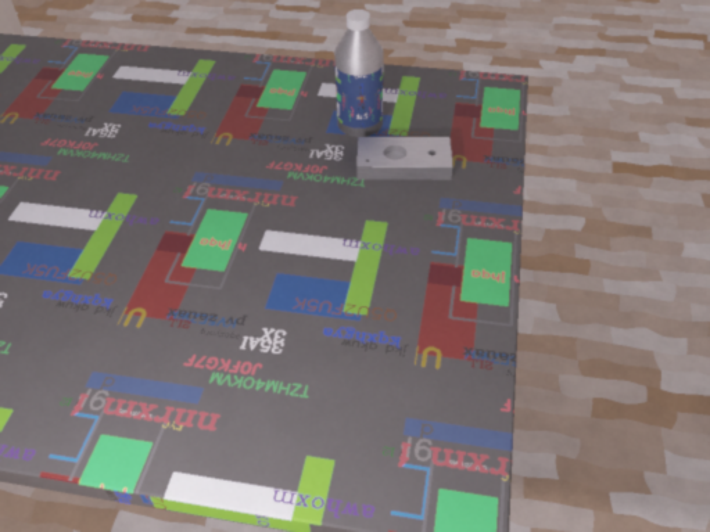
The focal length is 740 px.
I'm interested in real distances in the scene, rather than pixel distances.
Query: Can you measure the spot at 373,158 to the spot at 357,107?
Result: 8.5 centimetres
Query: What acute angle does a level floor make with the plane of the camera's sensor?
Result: 43°
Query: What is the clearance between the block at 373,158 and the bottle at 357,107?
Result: 2.9 centimetres
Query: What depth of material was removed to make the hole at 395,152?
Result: 1.1 centimetres
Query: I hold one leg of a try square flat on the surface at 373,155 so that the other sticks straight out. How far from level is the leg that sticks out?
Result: 89°
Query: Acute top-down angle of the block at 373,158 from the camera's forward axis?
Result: 87°
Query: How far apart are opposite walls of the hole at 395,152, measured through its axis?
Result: 3.1 centimetres
